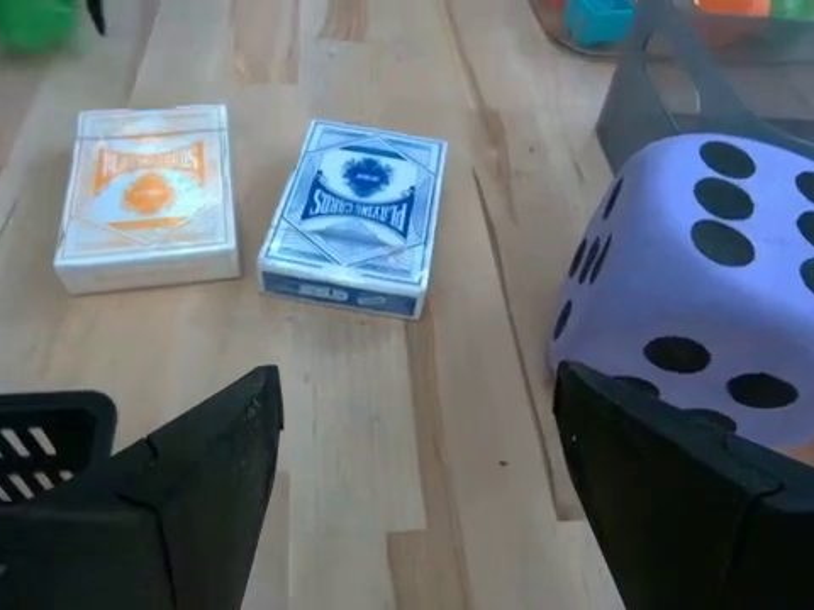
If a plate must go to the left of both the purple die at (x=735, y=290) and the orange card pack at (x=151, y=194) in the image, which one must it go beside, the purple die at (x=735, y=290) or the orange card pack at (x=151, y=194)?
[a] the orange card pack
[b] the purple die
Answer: a
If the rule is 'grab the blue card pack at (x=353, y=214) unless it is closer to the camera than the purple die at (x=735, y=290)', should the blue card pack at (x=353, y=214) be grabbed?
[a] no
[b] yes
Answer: b
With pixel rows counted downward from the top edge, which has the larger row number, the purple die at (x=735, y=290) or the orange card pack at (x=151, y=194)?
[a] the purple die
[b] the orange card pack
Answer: a
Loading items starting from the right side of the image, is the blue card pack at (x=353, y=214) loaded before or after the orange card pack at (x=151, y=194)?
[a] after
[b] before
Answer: b
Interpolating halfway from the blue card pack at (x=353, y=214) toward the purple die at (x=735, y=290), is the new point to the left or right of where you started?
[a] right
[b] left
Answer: a
